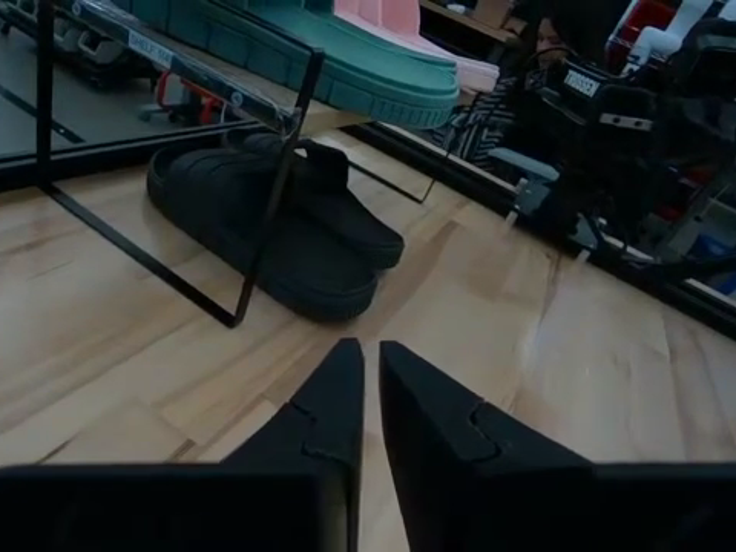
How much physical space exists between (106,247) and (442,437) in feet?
1.109

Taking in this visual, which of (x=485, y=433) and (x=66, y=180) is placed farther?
(x=66, y=180)

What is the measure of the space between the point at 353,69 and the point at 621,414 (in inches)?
13.64

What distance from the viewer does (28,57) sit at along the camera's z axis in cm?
267.4

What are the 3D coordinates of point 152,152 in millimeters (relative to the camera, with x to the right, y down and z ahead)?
(-208, -119, 464)

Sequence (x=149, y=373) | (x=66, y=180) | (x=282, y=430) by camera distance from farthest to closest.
1. (x=66, y=180)
2. (x=149, y=373)
3. (x=282, y=430)

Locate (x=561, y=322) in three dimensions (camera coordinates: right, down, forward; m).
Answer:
(0.198, 0.048, 0.526)

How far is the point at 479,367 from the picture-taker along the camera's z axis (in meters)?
0.400

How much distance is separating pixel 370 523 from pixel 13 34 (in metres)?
3.743

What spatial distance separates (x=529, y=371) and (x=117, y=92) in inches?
118.51

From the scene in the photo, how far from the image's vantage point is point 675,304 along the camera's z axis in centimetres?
69.8

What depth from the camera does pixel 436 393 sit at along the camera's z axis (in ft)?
0.259

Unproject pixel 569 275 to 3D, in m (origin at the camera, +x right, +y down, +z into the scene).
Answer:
(0.251, -0.001, 0.643)

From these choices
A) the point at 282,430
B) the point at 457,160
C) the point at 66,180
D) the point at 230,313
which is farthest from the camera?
the point at 457,160

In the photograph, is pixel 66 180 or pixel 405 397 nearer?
pixel 405 397

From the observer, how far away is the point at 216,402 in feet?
0.887

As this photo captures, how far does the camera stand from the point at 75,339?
0.869 ft

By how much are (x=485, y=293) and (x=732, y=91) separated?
310 millimetres

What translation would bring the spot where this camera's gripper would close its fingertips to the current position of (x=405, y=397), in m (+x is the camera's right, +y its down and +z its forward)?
(0.006, 0.000, -0.027)

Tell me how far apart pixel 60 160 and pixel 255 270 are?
21.0cm

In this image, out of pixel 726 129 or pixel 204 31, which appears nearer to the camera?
pixel 204 31

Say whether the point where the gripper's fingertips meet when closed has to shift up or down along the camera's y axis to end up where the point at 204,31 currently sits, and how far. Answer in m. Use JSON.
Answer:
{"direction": "up", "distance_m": 0.163}

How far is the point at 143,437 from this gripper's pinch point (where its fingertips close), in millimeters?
178

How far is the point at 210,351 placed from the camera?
29.8cm

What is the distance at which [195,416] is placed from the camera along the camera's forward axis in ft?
0.842

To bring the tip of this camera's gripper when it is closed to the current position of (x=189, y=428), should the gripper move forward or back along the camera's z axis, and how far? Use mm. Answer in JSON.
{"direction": "forward", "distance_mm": 140}

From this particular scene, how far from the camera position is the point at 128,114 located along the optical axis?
2536 millimetres
